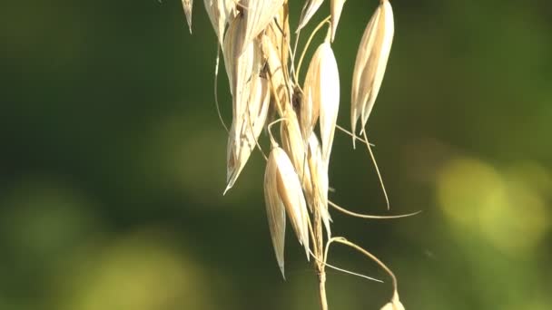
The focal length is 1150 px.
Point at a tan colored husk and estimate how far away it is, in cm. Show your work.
Position in the image: (248, 121)
Opposite edges: (224, 192), (259, 49)
Apparent size = √((259 − 224)² + (192 − 49)²) = 147 px
Physical size ≈ 2.6 cm
Depth = focal length × physical size ÷ apparent size = 1150 × 2.6 ÷ 147 = 20.3 cm
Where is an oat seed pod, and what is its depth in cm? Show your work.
Position in the image: (275, 213)
Opposite edges: (271, 157), (284, 278)
Apparent size = √((284 − 271)² + (278 − 157)²) = 122 px
Physical size ≈ 2.1 cm
Depth = focal length × physical size ÷ apparent size = 1150 × 2.1 ÷ 122 = 19.8 cm
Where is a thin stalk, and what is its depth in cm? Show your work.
Position in the image: (377, 169)
Opposite edges: (363, 130), (389, 208)
Apparent size = √((389 − 363)² + (208 − 130)²) = 82 px
Physical size ≈ 1.3 cm
Depth = focal length × physical size ÷ apparent size = 1150 × 1.3 ÷ 82 = 18.2 cm
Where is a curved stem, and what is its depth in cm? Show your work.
Position in the image: (370, 216)
Opposite edges: (328, 203), (420, 212)
Apparent size = √((420 − 328)² + (212 − 203)²) = 92 px
Physical size ≈ 1.6 cm
Depth = focal length × physical size ÷ apparent size = 1150 × 1.6 ÷ 92 = 20.0 cm
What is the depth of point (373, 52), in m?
0.200
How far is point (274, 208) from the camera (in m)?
0.201
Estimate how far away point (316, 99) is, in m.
0.198
